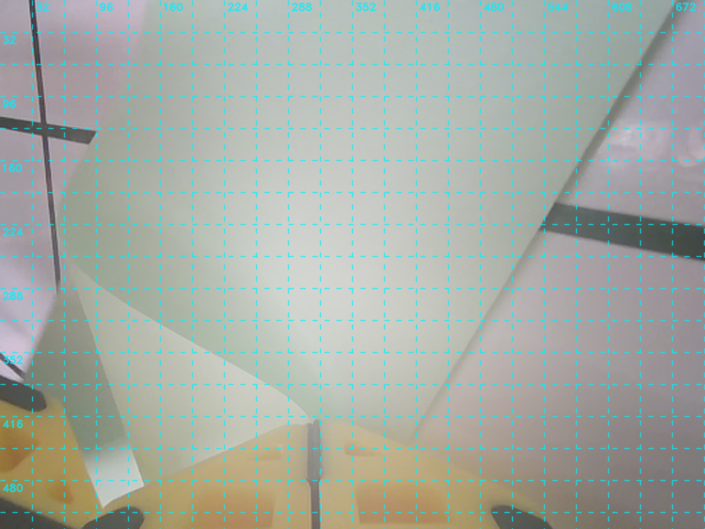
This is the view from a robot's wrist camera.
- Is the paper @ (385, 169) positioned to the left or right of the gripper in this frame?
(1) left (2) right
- 2
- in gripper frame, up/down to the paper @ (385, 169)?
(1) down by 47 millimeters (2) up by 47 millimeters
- 2
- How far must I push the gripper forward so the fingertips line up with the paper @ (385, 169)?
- 14 millimeters
